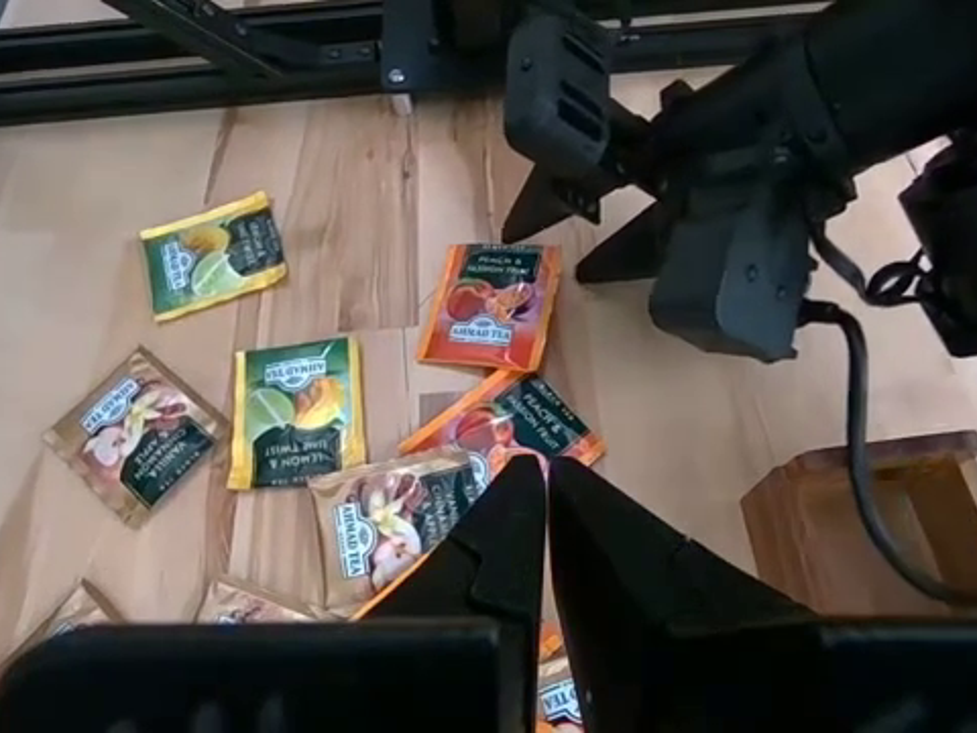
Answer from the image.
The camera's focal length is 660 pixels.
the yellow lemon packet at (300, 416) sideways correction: 4.1 inches to the left
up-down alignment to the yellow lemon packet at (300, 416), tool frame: 3.2 inches down
